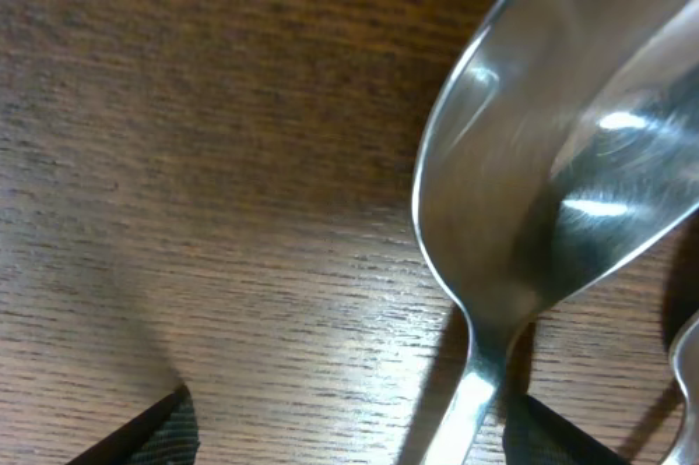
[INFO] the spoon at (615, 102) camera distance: 0.063 metres.
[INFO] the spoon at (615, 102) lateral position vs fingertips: Right 0.038 metres.
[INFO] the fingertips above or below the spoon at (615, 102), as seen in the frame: Below.
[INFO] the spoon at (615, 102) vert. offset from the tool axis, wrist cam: Up 0.064 metres.
